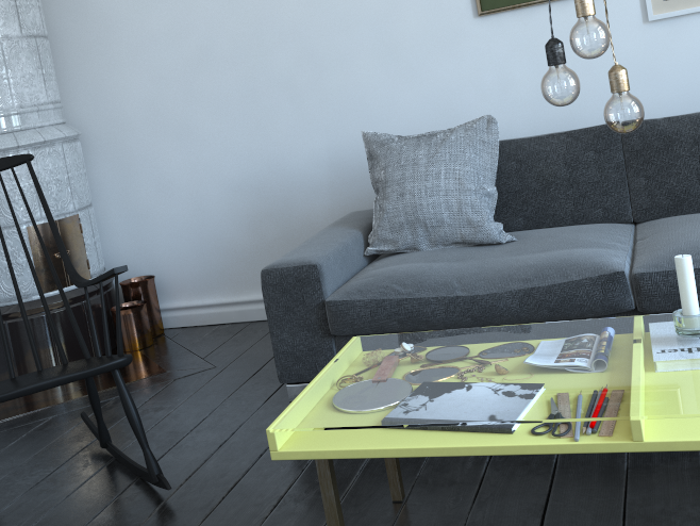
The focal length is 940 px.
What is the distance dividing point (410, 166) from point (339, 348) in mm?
754

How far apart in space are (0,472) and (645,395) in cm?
877

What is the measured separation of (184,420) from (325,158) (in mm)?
1455

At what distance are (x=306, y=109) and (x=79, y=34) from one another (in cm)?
124

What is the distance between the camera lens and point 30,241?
162 inches

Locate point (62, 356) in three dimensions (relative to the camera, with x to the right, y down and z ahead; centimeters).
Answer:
(-92, 30, 299)

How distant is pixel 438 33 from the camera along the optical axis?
12.9 feet

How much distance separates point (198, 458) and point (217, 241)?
172 cm

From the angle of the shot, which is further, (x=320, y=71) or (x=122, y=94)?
(x=122, y=94)

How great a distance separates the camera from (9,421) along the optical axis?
3615 mm

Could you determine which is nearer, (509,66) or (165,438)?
(165,438)

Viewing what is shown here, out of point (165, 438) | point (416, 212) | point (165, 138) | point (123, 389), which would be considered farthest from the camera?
point (165, 138)

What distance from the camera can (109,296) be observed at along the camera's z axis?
444 cm

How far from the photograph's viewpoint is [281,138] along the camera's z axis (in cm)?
427

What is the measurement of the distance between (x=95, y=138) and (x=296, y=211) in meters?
1.11

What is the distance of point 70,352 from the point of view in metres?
4.23

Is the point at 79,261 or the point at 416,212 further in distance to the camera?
the point at 79,261

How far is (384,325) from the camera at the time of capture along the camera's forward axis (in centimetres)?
305

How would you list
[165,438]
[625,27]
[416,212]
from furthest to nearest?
1. [625,27]
2. [416,212]
3. [165,438]

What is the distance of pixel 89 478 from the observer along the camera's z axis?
292 centimetres

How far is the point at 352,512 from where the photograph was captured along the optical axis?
95.0 inches

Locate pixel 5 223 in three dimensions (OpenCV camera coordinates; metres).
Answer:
(-1.52, -0.17, 4.07)

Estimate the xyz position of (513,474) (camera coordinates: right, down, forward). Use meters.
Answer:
(0.41, 0.53, 2.48)
